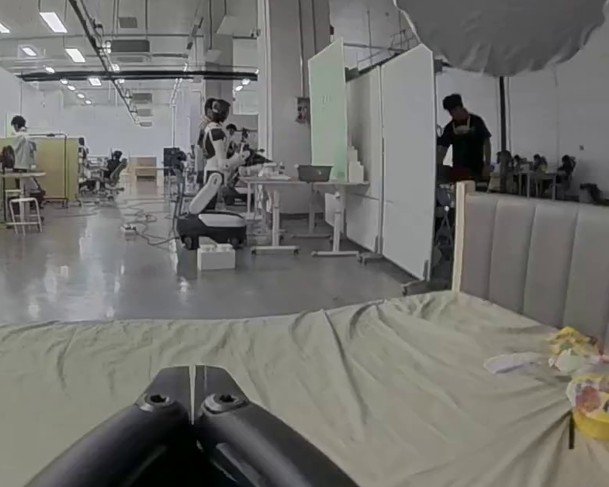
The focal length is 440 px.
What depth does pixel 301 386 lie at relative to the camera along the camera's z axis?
0.92 metres

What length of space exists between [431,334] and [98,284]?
108.48 inches

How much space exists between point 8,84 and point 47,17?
137.0 cm

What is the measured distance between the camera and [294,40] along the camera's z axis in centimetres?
604.0

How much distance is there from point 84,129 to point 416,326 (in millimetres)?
6927

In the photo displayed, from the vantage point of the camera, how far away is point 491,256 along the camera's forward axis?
1.42 m

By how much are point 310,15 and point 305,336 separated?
607.1 centimetres

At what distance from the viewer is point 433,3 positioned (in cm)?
134.8

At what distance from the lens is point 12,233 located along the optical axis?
4619 millimetres

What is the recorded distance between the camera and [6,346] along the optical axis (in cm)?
91.4

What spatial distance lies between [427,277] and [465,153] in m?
1.69

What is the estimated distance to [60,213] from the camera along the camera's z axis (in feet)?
19.89

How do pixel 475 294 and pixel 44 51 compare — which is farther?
pixel 44 51

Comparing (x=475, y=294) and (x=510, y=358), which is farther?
(x=475, y=294)

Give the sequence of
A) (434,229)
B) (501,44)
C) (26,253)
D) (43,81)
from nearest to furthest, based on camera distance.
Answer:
(501,44) < (434,229) < (26,253) < (43,81)

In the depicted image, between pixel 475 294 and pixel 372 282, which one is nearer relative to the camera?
pixel 475 294

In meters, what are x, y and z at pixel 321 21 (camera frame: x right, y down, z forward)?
(0.384, -3.290, 6.121)

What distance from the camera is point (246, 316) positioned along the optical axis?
2718 mm

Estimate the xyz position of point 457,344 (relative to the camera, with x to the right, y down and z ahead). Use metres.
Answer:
(0.410, 0.270, 1.136)

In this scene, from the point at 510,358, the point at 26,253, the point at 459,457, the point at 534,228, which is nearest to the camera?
the point at 459,457

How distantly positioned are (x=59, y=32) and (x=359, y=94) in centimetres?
551.0

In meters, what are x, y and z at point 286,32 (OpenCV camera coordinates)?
(-0.157, -3.050, 5.985)

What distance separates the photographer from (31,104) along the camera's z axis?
241.39 inches
